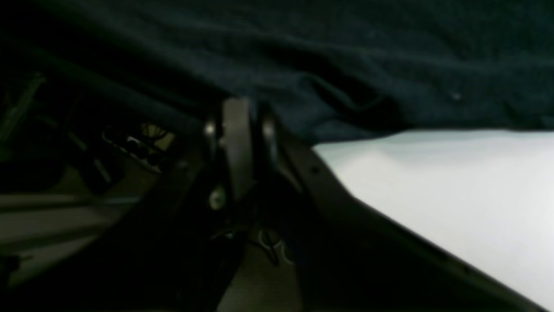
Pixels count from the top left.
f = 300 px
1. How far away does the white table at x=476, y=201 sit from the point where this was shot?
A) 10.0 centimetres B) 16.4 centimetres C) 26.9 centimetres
B)
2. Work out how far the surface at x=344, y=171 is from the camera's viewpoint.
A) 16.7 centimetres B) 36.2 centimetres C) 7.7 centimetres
A)
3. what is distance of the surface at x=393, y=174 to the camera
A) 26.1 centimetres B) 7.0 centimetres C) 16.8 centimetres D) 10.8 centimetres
C)
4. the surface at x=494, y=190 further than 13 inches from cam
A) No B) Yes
A)
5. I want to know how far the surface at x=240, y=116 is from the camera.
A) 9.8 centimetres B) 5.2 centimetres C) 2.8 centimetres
A)
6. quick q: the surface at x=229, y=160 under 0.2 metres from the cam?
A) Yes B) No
A)
